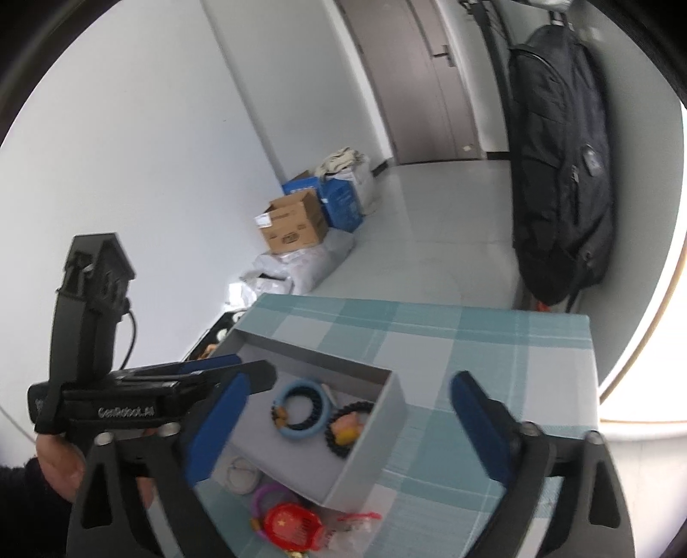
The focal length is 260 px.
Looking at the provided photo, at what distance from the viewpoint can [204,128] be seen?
0.856 m

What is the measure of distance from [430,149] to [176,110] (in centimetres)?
206.0

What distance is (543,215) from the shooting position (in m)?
0.291

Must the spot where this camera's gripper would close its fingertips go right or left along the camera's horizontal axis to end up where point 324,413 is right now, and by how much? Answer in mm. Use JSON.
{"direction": "left", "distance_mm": 23}

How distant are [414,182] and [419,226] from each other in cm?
74.5

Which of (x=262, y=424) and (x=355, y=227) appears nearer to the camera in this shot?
(x=262, y=424)

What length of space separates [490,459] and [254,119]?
1510mm

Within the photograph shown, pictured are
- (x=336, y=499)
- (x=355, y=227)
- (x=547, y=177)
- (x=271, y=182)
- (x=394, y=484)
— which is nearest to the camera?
(x=336, y=499)

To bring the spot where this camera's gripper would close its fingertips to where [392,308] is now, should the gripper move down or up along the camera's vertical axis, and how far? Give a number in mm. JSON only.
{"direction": "up", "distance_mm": 24}

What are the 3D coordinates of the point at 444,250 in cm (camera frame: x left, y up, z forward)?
(-40.2, 20.3, 106.6)

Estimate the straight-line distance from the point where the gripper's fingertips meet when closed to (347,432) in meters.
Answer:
0.081

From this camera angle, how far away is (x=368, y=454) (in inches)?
5.47

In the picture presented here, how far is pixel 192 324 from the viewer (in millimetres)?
983

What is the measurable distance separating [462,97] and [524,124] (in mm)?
2052

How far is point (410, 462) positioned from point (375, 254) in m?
1.083

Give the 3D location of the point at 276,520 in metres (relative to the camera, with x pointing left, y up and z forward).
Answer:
(0.052, -0.159, 0.133)

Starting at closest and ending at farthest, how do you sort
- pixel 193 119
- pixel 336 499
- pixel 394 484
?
1. pixel 336 499
2. pixel 394 484
3. pixel 193 119

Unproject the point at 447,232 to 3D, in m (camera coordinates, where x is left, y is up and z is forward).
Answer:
(-0.457, 0.308, 1.165)

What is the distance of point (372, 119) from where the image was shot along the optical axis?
6.680ft

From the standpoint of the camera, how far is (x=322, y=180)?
126.6 centimetres

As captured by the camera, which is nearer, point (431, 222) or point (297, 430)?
point (297, 430)

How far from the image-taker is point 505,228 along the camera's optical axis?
3.427 feet

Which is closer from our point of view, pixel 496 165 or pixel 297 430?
pixel 297 430

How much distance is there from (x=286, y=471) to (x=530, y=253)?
17.55 inches

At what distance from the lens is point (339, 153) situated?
1326 millimetres

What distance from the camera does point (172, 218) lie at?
84.7 centimetres

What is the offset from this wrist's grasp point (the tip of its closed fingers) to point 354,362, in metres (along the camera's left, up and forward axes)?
(-0.002, -0.007, 0.048)
